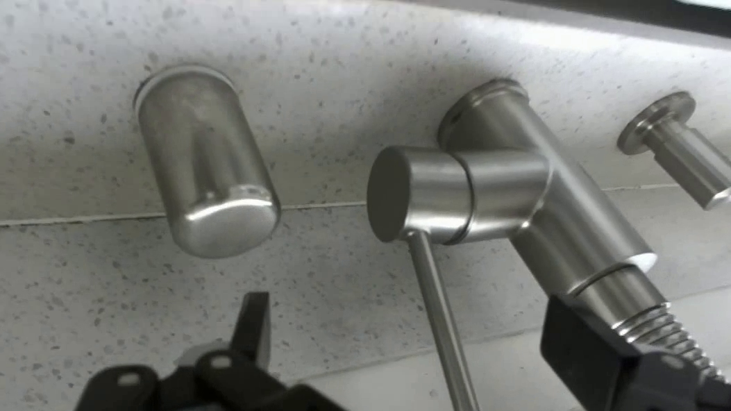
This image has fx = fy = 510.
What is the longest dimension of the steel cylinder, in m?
0.078m
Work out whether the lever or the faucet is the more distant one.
The faucet
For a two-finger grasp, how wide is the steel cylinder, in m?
0.039m
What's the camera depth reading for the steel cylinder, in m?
0.182m
